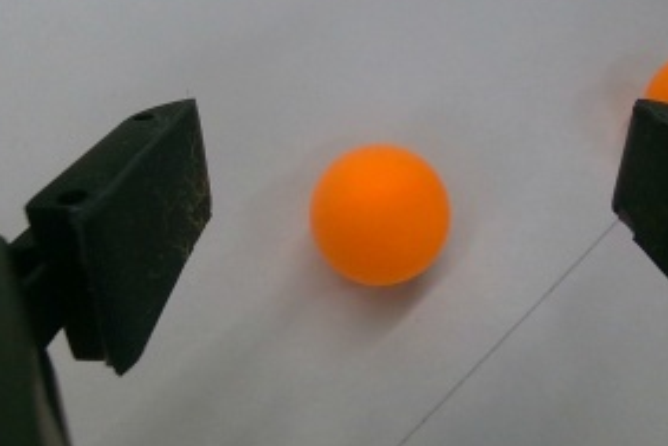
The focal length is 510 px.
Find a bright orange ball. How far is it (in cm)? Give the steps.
Position in the image: (381, 199)
Opposite edges: (331, 166), (429, 265)
Apparent span = √((429 - 331)² + (265 - 166)²) = 139 px
Real span ≈ 3.8 cm
Depth = focal length × real span / apparent span = 510 × 3.8 / 139 = 13.9 cm
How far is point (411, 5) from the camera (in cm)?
21.2
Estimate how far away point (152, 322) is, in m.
0.080
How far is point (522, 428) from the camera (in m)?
0.145
